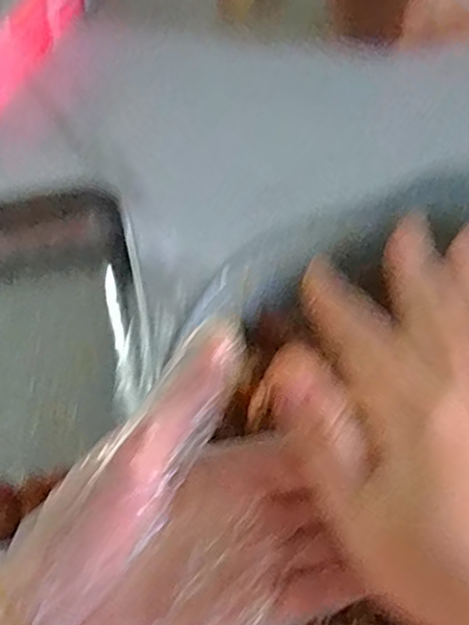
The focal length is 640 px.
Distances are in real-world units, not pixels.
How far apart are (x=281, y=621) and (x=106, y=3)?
0.641m

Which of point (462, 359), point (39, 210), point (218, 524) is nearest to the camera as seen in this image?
point (218, 524)

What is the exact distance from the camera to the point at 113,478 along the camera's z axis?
21.5 cm

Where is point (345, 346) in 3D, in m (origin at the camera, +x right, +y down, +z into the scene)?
(0.042, 0.015, 0.254)

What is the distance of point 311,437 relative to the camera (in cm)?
22.3

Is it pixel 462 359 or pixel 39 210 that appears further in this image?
pixel 39 210

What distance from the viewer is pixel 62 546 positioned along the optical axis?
0.697 feet

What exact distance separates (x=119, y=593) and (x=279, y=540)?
63mm

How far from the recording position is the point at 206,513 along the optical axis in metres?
0.230

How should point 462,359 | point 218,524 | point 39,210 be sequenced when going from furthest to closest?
point 39,210 → point 462,359 → point 218,524

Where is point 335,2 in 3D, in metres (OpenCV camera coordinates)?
(0.085, -0.262, 0.634)

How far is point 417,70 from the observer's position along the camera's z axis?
2.111 feet

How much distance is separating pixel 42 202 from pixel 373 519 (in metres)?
0.354

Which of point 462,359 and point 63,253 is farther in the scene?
point 63,253

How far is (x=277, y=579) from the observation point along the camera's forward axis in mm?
232

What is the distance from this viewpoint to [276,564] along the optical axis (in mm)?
233

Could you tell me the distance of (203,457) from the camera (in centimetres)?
24.1

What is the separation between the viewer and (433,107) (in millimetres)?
673

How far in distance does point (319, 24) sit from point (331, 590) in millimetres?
543

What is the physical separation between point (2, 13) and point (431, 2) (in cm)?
35.7

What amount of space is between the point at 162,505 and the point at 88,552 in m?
0.031

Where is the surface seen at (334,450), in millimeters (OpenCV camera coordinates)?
(34, 48, 220)

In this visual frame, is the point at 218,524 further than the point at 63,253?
No
